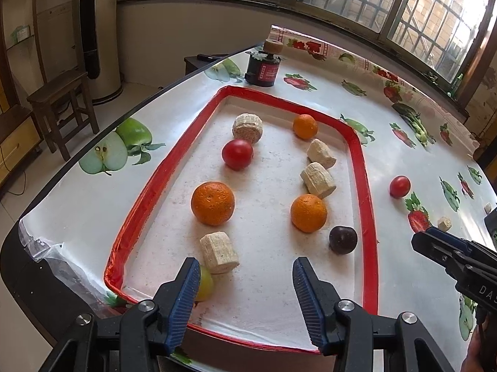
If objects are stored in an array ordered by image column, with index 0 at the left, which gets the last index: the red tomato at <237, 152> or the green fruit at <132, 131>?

the red tomato

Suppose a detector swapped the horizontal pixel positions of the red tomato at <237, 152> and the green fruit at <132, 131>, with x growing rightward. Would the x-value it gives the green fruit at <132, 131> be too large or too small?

too large

